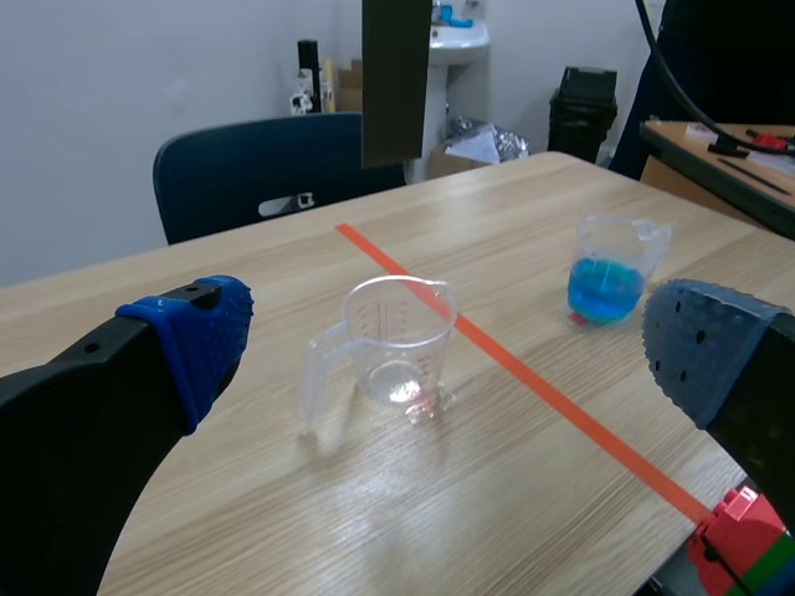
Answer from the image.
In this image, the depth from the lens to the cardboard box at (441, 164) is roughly 2481 millimetres.
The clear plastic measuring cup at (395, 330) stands 84 millimetres high.
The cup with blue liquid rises 86 millimetres from the table.
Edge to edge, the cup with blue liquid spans 78 millimetres.
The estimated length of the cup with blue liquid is 114 millimetres.
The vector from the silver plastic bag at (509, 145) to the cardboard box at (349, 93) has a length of 910 millimetres.
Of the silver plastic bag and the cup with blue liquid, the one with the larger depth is the silver plastic bag.
